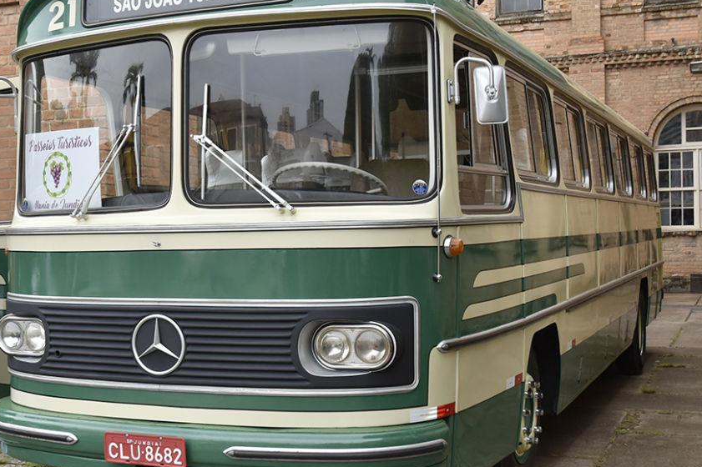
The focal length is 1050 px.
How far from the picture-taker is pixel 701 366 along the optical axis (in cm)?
1211

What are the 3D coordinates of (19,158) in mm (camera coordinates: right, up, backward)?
(-1720, 388, -5336)

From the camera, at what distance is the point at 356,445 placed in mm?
4367

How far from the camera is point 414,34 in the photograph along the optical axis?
15.4ft

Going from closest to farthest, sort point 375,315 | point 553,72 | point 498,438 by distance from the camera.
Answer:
point 375,315
point 498,438
point 553,72

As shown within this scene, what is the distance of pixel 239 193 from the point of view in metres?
4.68

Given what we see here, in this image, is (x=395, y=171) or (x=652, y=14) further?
(x=652, y=14)

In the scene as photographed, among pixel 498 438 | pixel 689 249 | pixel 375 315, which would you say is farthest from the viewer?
pixel 689 249

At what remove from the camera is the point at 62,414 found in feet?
16.0

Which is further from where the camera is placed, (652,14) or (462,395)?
(652,14)

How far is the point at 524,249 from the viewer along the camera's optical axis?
5961mm

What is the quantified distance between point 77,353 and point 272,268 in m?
1.08

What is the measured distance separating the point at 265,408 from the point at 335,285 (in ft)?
2.00

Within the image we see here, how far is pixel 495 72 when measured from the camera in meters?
4.72

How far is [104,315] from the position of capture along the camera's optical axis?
4792mm

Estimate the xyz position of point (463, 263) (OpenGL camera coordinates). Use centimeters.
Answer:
(52, -14, -492)

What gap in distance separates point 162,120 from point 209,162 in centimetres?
32

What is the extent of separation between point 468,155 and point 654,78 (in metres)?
22.3

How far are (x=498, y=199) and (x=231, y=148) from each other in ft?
5.12

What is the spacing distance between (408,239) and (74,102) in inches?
73.0

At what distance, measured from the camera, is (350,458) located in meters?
4.35

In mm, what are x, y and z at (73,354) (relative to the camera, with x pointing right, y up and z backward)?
(-1311, -569, -4862)

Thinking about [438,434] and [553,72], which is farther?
[553,72]
